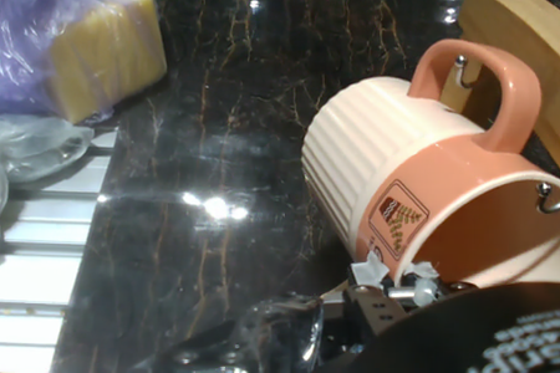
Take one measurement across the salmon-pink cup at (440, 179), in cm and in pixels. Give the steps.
Real size ≈ 7.4 cm
Endpoints: (328, 215), (519, 155)
Size in pixels = sqrt((519 - 328)^2 + (215 - 155)^2) = 200 px
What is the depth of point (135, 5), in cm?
43.4
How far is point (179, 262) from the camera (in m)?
0.385
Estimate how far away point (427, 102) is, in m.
0.219
